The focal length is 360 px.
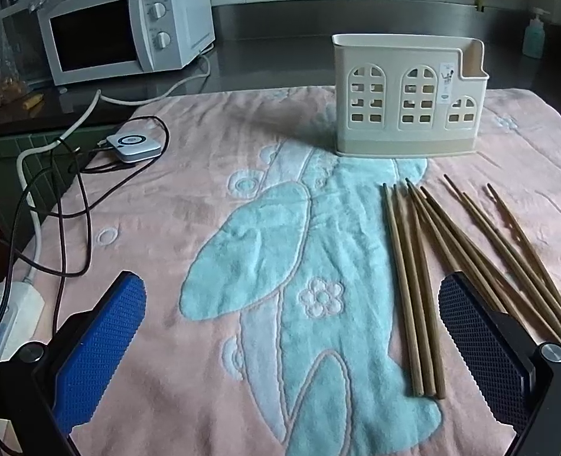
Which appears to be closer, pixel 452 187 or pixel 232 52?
pixel 452 187

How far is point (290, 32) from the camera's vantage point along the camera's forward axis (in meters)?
1.04

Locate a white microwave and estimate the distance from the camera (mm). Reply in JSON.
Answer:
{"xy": [124, 27], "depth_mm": 738}

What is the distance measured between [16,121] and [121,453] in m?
0.90

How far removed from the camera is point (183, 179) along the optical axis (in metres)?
0.43

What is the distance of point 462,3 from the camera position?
91.8cm

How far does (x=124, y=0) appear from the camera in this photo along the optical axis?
690mm

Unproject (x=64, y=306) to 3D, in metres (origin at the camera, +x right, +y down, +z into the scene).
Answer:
(-0.202, 0.081, 0.295)

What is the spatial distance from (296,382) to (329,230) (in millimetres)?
158

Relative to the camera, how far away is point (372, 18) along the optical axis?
986 mm

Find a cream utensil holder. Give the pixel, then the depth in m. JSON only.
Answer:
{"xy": [408, 95], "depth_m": 0.383}

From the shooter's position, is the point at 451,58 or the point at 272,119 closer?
the point at 451,58

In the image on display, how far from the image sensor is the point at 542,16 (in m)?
0.76

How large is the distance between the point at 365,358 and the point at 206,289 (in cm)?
14.5

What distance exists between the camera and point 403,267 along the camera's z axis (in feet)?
1.00

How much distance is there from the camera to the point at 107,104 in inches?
27.70

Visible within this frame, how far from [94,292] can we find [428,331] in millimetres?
291

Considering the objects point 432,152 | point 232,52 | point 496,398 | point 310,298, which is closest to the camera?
point 496,398

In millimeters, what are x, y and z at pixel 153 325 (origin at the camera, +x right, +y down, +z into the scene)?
(-105, 83, 282)
